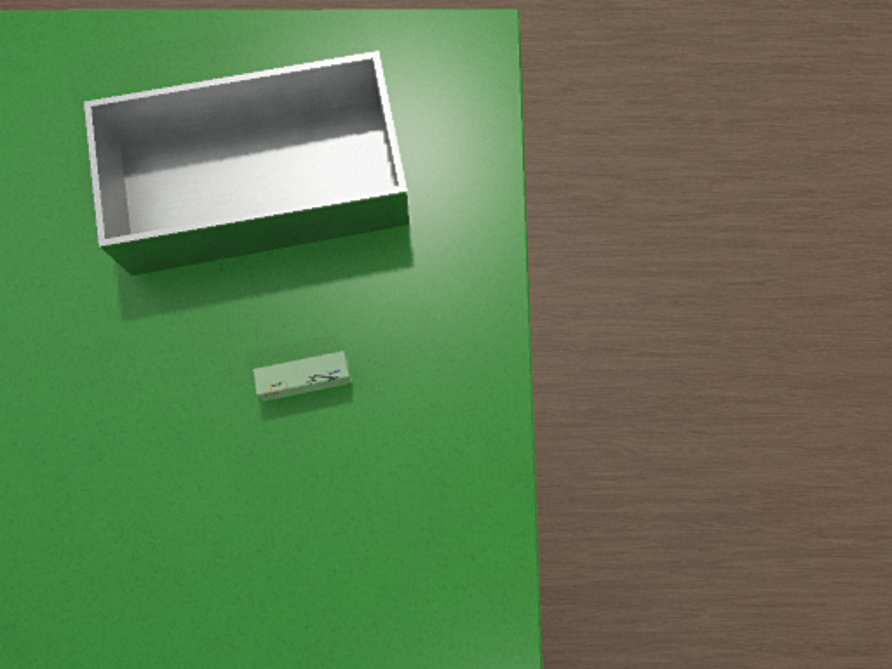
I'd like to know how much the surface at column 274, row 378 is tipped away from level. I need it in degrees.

0

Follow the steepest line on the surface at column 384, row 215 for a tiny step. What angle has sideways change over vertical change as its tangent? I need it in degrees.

0

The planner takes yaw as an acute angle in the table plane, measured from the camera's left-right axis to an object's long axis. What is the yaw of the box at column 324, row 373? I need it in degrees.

12

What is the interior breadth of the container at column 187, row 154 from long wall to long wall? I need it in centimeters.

10.0

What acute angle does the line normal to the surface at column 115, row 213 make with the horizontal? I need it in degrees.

0

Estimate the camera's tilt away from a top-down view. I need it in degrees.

15

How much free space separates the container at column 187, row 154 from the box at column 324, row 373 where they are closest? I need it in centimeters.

9.2

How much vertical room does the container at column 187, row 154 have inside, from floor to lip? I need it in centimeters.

5.7

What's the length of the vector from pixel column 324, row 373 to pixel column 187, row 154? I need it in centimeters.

20.8

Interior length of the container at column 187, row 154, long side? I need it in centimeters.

19.9

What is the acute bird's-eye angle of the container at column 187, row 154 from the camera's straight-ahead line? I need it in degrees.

77

